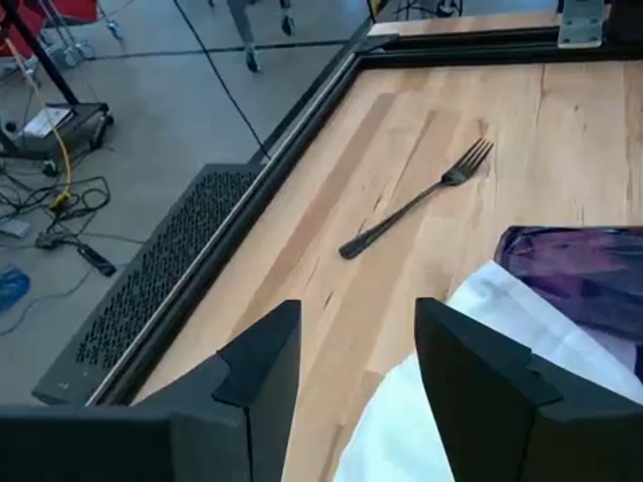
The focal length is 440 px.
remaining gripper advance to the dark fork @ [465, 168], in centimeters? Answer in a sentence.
Counting only the direction the gripper points, the dark fork @ [465, 168] is ahead of the jaw tips by 38.0 centimeters.
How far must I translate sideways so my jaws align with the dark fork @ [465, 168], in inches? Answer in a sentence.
The sideways correction needed to align the end effector with the dark fork @ [465, 168] is 5.8 inches to the right.
